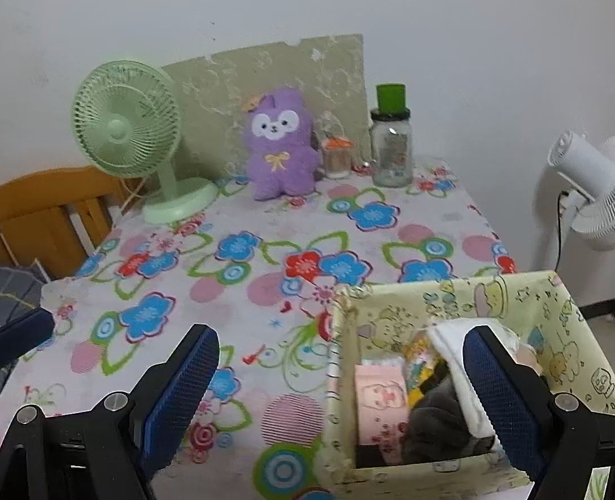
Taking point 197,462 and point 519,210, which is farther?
point 519,210

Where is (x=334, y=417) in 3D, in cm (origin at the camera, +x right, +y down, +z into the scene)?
(1.4, 9.7, 18.6)

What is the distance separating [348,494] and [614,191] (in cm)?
74.0

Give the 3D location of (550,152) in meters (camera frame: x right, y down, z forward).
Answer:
(0.535, -0.213, 0.612)

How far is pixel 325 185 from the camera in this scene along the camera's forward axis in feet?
2.191

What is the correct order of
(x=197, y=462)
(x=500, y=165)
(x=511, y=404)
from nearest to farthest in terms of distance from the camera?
1. (x=511, y=404)
2. (x=197, y=462)
3. (x=500, y=165)

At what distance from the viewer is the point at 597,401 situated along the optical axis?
0.160m

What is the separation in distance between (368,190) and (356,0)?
38.5 cm

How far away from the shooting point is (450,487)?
15.6cm

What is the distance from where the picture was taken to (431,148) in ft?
2.346

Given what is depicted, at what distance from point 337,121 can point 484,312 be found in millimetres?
547

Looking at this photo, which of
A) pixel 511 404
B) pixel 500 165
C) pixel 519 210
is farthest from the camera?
pixel 519 210

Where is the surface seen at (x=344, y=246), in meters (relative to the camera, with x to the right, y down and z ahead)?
(0.052, -0.006, 0.495)

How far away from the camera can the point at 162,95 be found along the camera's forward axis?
0.484m

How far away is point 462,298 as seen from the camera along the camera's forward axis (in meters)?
0.264

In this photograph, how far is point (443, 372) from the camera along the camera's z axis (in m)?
0.218

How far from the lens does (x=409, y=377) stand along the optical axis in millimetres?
256

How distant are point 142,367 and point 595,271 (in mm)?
1284

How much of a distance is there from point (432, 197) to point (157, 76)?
0.505 m

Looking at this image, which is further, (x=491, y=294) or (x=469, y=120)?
(x=469, y=120)

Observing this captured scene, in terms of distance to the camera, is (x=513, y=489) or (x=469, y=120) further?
(x=469, y=120)

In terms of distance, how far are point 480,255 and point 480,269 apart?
3.1 cm

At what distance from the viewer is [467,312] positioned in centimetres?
26.9
